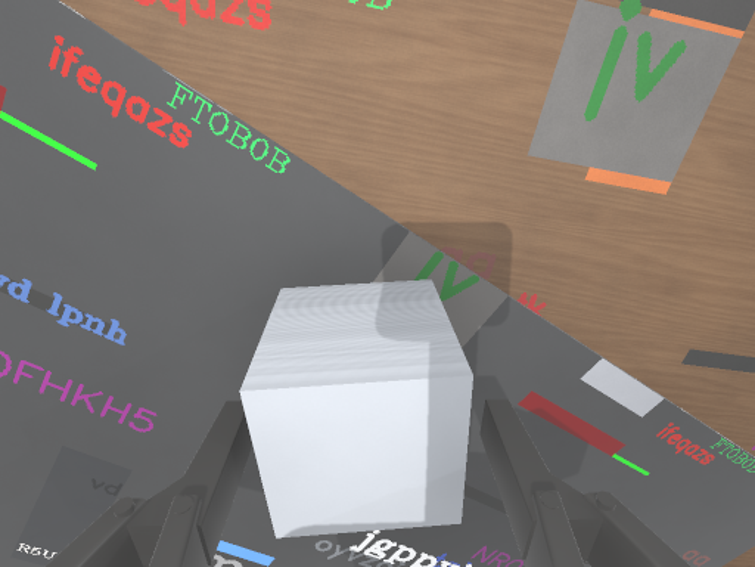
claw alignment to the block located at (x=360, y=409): Left: 2 millimeters, then up: 27 millimeters
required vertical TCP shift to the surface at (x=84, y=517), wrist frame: Down: 105 millimeters
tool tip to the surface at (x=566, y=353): 105 millimeters
